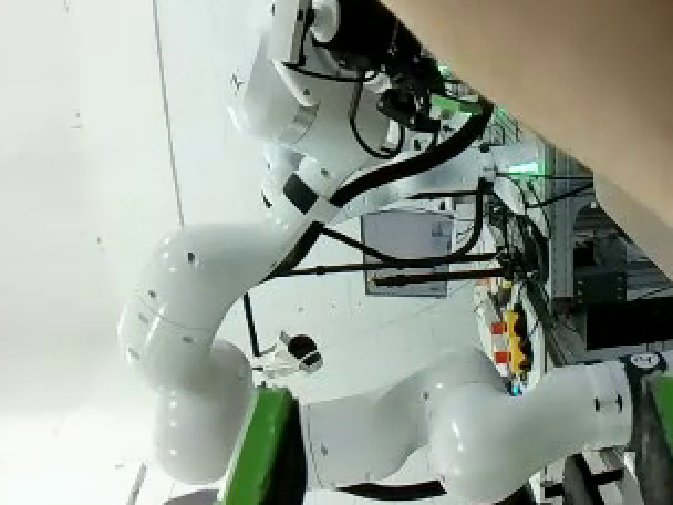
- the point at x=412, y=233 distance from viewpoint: 9 feet
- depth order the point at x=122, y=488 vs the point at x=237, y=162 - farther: the point at x=237, y=162
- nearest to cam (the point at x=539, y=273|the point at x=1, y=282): the point at x=539, y=273
